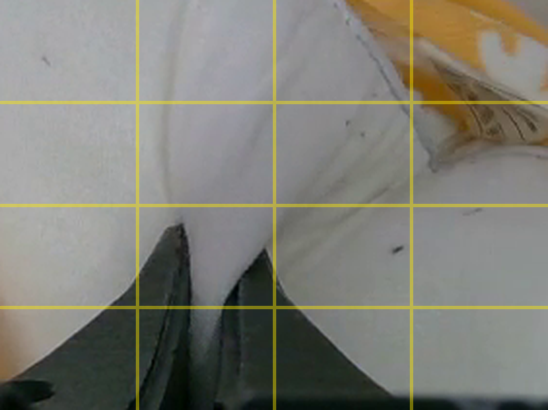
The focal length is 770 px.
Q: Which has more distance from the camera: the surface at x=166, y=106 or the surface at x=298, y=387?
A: the surface at x=166, y=106
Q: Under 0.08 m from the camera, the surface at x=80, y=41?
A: no
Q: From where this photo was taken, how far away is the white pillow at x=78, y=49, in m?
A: about 0.154 m
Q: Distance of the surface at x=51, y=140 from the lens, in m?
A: about 0.157 m
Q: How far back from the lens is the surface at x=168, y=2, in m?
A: about 0.148 m
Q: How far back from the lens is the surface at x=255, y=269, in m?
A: about 0.116 m
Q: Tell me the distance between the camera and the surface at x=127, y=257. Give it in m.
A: about 0.150 m
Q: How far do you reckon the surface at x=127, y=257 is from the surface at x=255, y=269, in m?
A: about 0.043 m
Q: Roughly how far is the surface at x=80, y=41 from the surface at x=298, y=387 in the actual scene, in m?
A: about 0.103 m
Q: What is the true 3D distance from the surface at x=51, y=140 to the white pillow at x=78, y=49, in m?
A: about 0.020 m
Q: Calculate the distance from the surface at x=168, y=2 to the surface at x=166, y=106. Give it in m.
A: about 0.021 m
